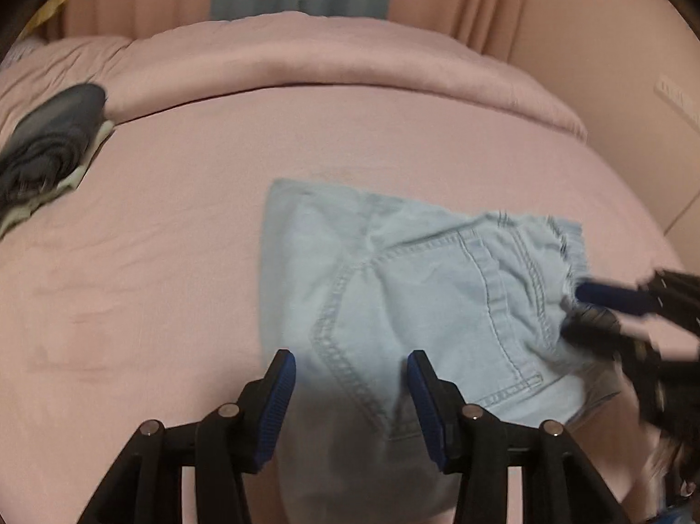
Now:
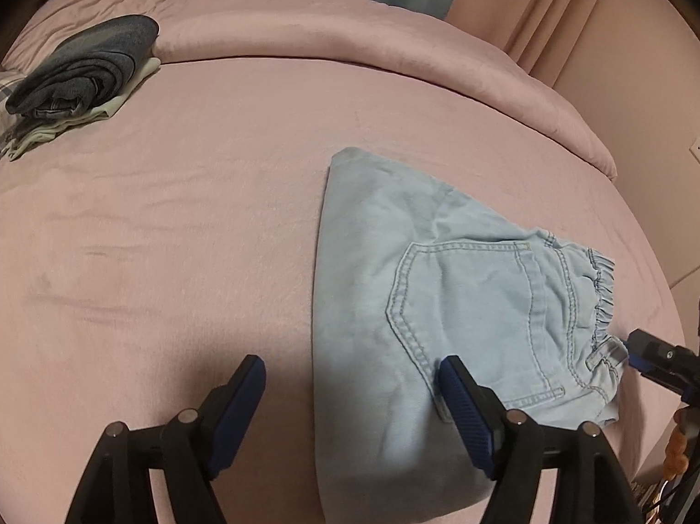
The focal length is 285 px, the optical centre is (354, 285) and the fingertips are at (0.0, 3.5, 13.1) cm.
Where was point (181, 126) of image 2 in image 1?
[138, 186]
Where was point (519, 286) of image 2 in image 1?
[469, 275]
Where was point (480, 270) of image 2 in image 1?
[423, 269]
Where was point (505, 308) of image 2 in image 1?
[459, 301]
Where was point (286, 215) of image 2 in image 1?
[236, 254]
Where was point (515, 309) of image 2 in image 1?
[471, 300]
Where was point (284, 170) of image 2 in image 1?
[231, 210]
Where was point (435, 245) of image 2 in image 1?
[369, 259]
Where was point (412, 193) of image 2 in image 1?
[335, 215]
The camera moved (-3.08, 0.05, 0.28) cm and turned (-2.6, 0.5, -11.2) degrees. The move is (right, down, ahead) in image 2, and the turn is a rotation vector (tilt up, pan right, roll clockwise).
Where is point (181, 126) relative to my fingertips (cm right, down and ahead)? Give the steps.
In image 1: (138, 186)
Lens distortion: too large to triangulate
Depth ~ 19.3 cm
Right of the camera ~ -15.8 cm
Down from the camera ~ -14.5 cm
From the fingertips = (right, down, depth) - fingertips = (-15.8, -14.5, 19.3) - (0.0, 3.5, 13.1) = (-15.8, -18.0, 6.2) cm
Would closing now pinch that exact spot? no
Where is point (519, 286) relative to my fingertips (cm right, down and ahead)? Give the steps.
In image 1: (469, 275)
Lens distortion: too large to triangulate
Depth ~ 15.9 cm
Right of the camera ~ 10.4 cm
Down from the camera ~ 0.0 cm
From the fingertips = (right, down, depth) - fingertips = (10.4, 0.0, 15.9) - (0.0, 3.5, 13.1) = (10.4, -3.5, 2.8) cm
Would closing now pinch that exact spot? no
